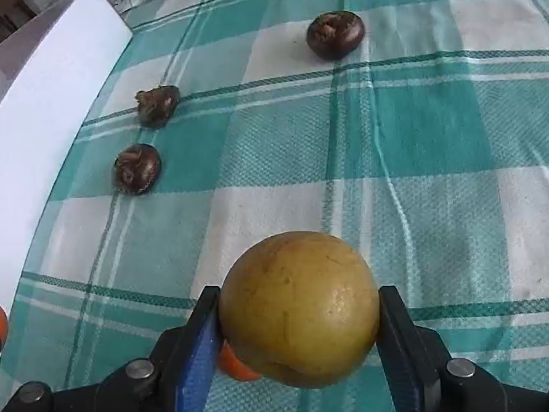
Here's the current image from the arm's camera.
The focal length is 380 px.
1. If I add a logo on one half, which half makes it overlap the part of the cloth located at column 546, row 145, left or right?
Right
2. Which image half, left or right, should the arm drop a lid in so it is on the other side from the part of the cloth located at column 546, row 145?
Left
